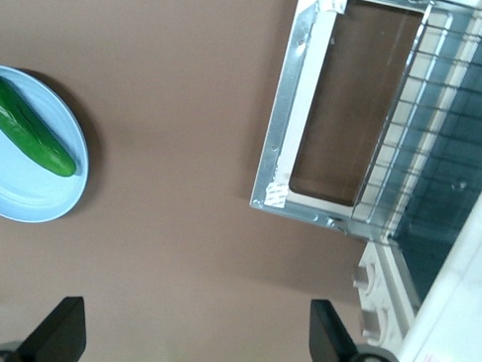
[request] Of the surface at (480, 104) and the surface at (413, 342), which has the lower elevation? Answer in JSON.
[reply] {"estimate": "surface at (480, 104)"}
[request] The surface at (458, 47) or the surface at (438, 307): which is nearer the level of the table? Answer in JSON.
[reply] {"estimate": "surface at (458, 47)"}
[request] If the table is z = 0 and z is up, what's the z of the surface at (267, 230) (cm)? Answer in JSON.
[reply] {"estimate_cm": 0.0}
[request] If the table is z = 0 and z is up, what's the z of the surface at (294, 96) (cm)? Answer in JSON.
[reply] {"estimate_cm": 3.4}
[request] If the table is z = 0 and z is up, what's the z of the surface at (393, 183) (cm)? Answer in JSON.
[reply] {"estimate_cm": 4.7}
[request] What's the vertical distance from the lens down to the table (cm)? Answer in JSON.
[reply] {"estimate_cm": 46.1}
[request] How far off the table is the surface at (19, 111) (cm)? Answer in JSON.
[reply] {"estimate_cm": 3.0}
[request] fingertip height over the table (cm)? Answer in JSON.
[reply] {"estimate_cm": 34.1}
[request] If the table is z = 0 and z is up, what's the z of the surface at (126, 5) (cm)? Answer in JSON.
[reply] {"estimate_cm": 0.0}
